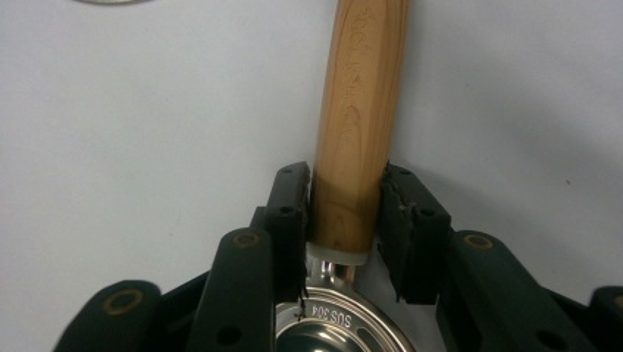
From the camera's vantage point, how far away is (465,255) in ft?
0.21

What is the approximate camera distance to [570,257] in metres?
0.10

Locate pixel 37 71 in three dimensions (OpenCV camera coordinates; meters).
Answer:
(-0.117, -0.045, 0.136)

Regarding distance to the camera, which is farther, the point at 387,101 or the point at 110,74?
the point at 110,74

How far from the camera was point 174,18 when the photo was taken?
0.402 ft

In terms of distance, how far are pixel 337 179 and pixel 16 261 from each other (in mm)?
154

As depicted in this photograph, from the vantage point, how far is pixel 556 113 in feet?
0.32

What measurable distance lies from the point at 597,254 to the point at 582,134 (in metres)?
0.04

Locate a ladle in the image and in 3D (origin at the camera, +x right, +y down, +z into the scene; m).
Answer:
(359,125), at (0.013, -0.013, 0.084)

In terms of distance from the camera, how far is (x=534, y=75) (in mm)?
99

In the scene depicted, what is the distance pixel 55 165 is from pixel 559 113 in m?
0.19

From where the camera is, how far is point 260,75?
11.7cm

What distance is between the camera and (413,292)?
0.08 meters

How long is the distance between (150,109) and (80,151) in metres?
0.04

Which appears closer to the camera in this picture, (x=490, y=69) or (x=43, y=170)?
(x=490, y=69)

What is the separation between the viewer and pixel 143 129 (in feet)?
0.42

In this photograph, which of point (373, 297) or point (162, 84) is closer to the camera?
point (373, 297)

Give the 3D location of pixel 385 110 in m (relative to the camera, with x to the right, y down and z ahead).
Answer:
(0.020, -0.017, 0.084)
